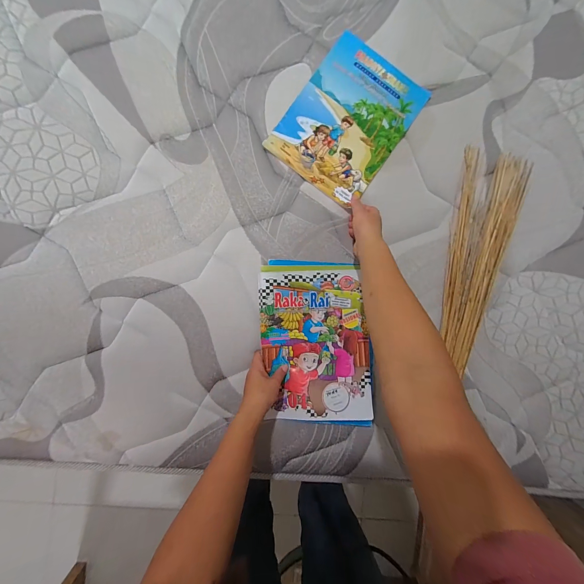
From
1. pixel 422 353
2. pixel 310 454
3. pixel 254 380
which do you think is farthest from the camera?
pixel 310 454

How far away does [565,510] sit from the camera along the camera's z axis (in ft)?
2.700

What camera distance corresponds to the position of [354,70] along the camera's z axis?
1.707 feet

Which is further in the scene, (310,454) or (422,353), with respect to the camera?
(310,454)

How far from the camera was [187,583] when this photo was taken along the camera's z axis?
0.270 meters

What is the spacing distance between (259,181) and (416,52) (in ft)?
1.313

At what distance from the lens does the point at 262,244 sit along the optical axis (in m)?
0.512

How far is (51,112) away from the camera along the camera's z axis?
47.8 centimetres

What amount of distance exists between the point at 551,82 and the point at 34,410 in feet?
3.741

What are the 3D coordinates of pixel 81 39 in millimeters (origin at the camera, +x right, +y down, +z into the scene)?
(-369, -442, 481)

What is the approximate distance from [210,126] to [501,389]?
0.752m

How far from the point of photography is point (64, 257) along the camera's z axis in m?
0.482

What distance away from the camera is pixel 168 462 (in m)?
0.504

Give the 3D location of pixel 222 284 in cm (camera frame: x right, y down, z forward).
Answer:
(-12.8, -1.4, 50.8)

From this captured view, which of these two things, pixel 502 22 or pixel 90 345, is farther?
pixel 502 22

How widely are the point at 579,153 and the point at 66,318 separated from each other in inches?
39.81

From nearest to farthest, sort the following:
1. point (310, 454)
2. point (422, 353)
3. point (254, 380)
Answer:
point (422, 353) < point (254, 380) < point (310, 454)

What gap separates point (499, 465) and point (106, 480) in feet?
4.656

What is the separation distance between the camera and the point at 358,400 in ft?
1.653

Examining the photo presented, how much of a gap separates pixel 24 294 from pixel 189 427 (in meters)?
0.368

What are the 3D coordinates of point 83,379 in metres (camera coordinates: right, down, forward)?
(-0.364, 0.153, 0.479)

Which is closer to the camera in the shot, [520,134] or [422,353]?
[422,353]

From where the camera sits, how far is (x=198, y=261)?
502 millimetres
